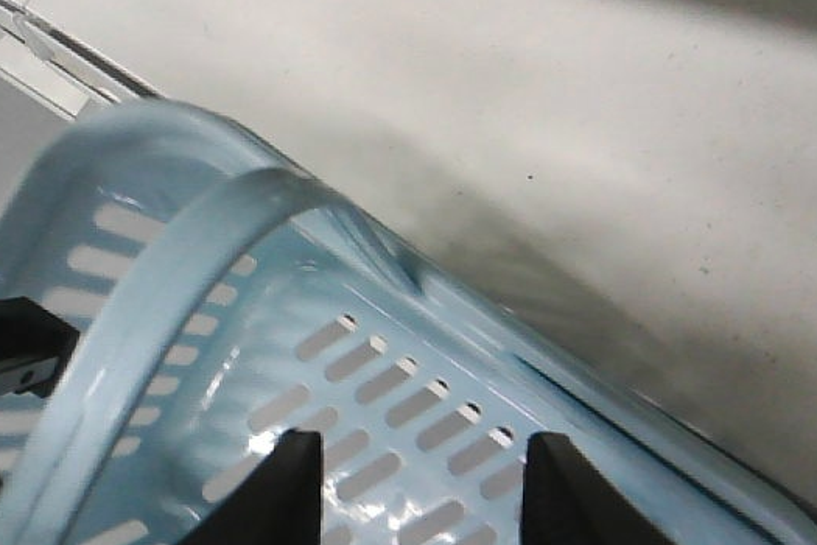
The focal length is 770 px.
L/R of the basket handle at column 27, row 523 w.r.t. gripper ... Left.
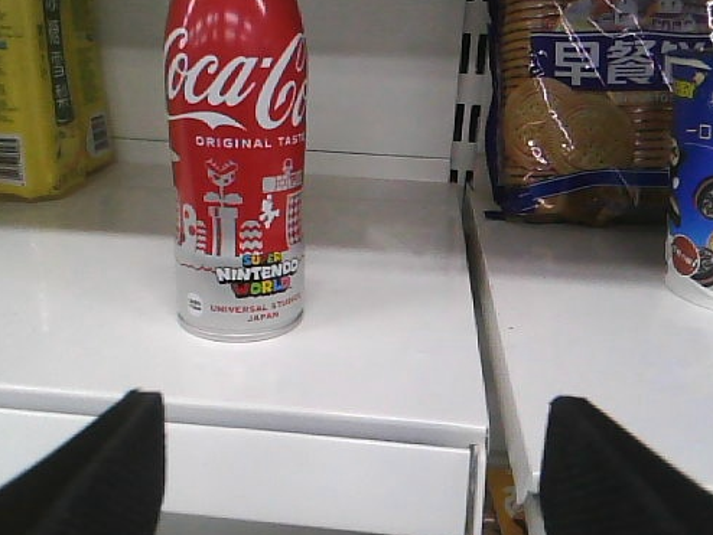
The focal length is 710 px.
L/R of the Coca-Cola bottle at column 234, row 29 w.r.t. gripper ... Left.
